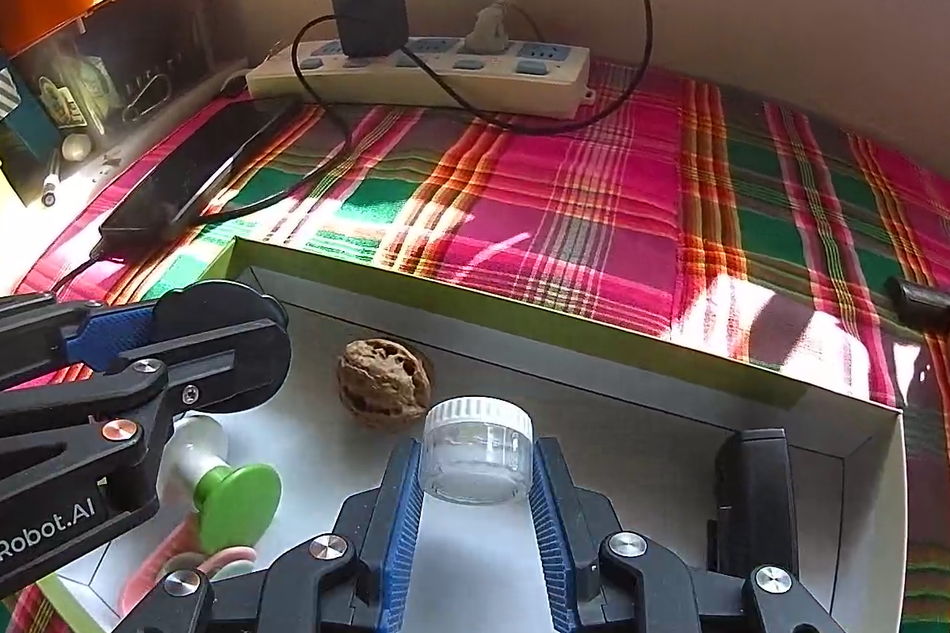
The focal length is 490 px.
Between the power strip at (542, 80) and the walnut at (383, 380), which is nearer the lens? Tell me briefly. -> Should be the walnut.
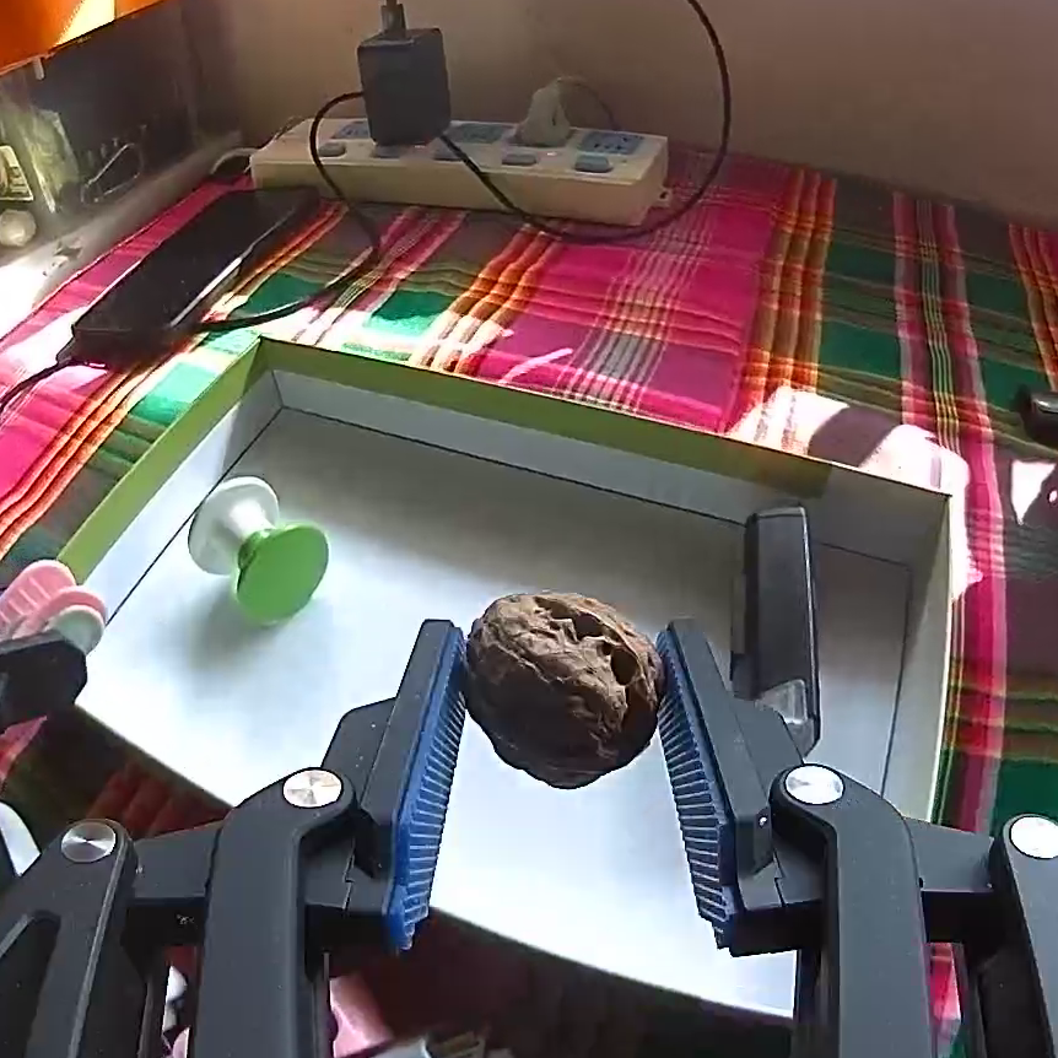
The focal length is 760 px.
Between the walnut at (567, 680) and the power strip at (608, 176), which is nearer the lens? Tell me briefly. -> Should be the walnut.
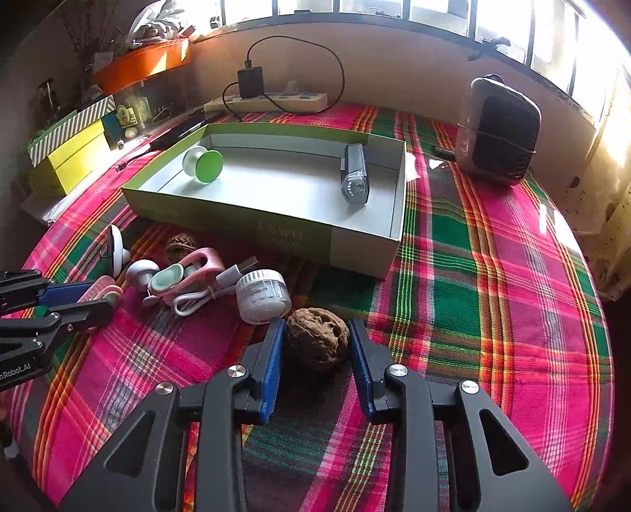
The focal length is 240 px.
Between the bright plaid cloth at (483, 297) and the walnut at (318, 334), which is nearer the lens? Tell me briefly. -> Should be the walnut.
